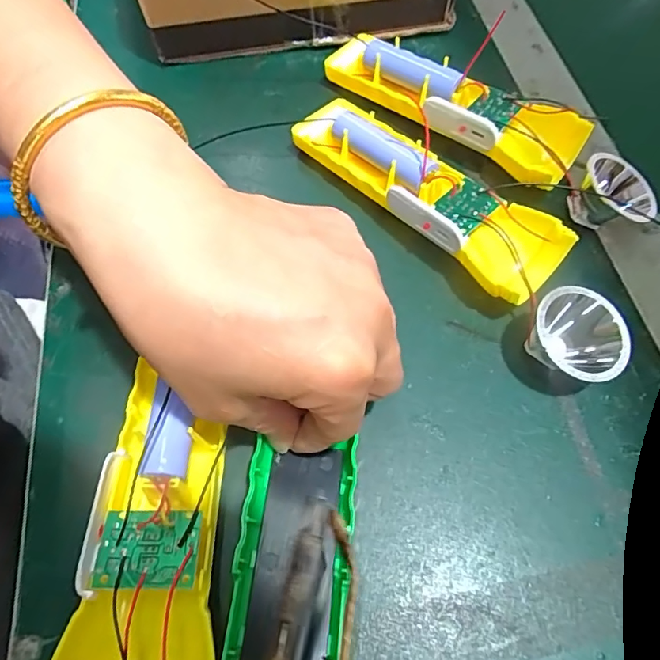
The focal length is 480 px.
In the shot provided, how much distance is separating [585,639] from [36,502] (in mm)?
229

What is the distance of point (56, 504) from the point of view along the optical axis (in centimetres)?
20.6

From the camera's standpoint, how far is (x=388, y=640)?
187 millimetres

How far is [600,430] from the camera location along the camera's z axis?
22.3 cm

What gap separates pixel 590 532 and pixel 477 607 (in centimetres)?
5.9

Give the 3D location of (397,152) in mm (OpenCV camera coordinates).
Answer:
(36, -95, 257)

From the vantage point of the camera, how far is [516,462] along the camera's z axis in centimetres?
21.6

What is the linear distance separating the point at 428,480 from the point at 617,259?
0.168 meters

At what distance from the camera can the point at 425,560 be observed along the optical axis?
198 millimetres

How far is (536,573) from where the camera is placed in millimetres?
196

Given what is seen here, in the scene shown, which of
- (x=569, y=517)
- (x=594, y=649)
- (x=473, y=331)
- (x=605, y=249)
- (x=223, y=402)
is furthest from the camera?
(x=605, y=249)

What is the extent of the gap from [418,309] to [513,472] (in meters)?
0.090

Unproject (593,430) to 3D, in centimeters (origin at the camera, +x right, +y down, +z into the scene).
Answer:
(12.2, 4.6, 22.4)

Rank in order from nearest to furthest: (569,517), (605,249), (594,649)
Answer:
(594,649), (569,517), (605,249)

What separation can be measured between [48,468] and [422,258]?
0.208 metres

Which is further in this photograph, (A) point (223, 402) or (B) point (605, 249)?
(B) point (605, 249)

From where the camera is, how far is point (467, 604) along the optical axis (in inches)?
7.52

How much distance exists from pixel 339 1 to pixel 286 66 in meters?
0.052

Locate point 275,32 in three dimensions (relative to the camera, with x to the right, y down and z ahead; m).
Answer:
(-0.037, -0.201, 0.325)

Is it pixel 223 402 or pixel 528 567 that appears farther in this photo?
pixel 528 567

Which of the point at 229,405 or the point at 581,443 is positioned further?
the point at 581,443

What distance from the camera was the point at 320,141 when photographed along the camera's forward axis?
28.6 centimetres

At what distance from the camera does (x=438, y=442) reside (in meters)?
0.220
